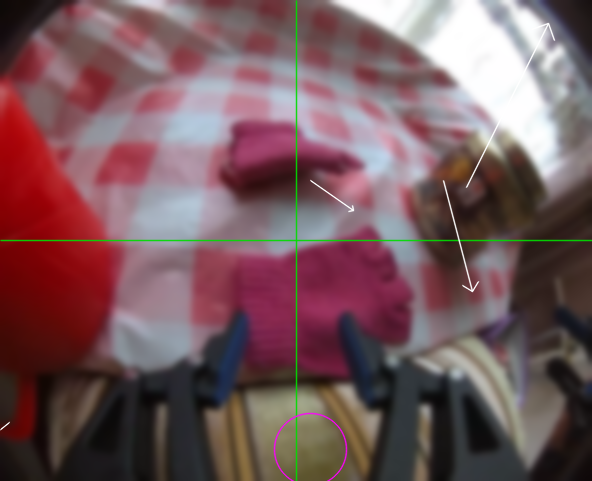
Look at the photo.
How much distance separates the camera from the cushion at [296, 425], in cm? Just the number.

10.7

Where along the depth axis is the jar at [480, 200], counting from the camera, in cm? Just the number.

16.7

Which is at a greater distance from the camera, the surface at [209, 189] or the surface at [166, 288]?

surface at [209, 189]

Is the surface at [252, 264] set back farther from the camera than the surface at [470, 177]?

nope

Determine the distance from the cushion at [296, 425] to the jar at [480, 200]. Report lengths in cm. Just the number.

25.2

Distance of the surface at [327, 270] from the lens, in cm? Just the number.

17.2

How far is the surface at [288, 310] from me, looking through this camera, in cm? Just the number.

14.2

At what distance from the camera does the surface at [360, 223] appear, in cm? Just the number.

21.2

